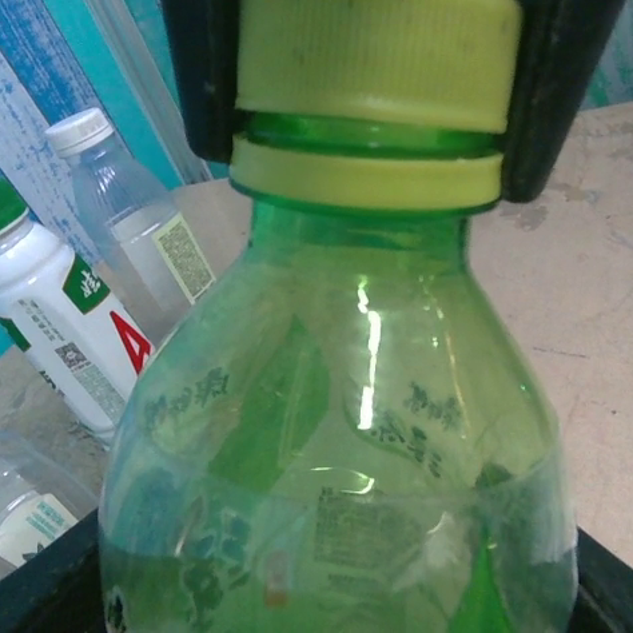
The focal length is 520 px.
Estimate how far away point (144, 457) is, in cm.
6.0
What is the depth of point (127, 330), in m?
0.30
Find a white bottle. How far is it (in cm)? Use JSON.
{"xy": [58, 311], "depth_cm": 26.9}
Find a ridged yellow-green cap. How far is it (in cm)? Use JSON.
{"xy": [393, 58], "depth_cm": 4.6}
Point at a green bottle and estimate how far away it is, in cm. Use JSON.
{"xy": [337, 458], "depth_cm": 5.1}
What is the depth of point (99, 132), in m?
0.34
